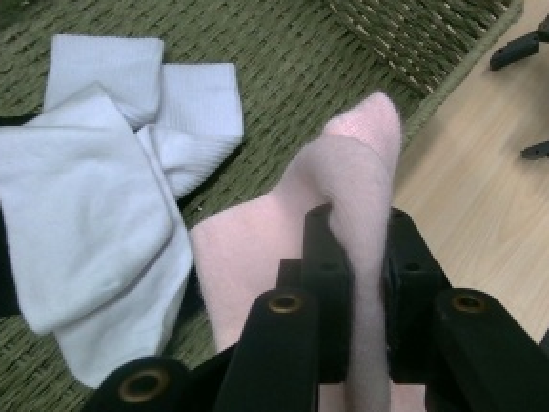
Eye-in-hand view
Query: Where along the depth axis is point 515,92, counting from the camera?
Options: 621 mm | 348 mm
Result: 348 mm
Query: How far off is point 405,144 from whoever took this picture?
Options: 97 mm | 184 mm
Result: 184 mm
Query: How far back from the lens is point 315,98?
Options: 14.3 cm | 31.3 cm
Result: 31.3 cm
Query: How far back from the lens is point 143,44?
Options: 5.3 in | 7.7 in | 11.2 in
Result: 11.2 in
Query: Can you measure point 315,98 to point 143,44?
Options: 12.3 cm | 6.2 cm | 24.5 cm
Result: 12.3 cm
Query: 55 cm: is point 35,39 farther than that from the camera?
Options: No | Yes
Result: No
